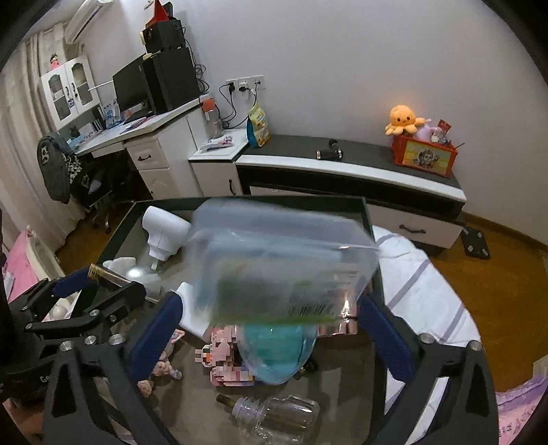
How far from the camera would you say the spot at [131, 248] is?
Around 9.2 in.

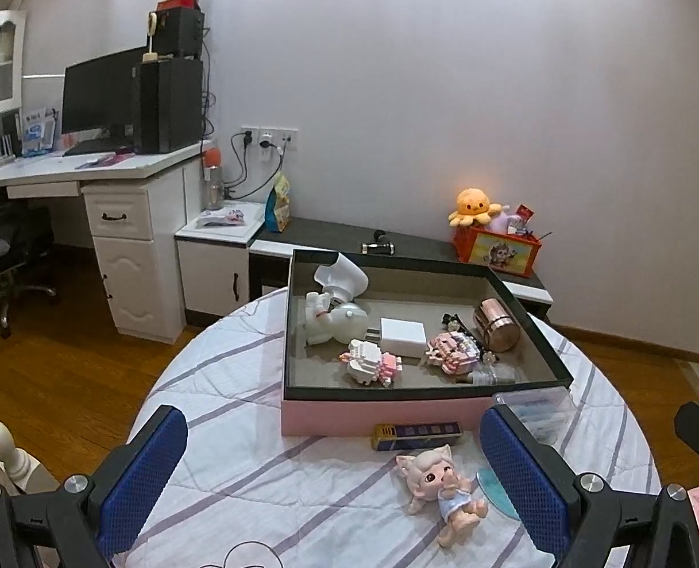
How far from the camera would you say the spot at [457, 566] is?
Around 7.3 in.

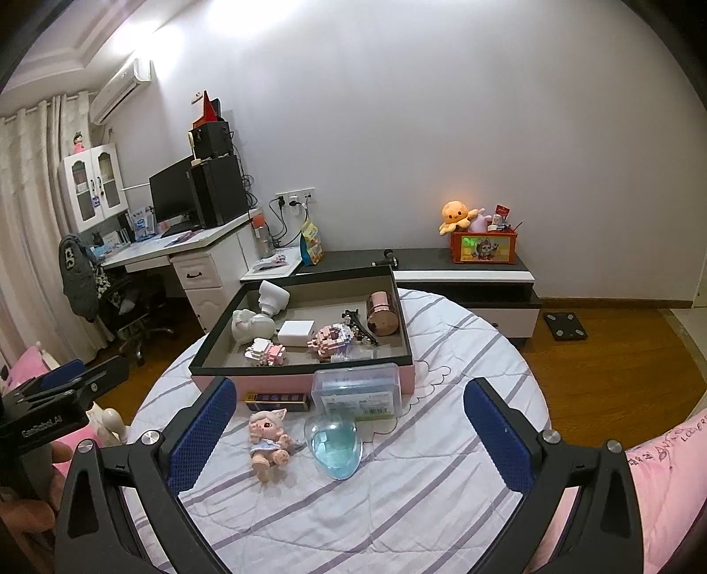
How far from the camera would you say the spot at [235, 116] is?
Around 49.3 in.

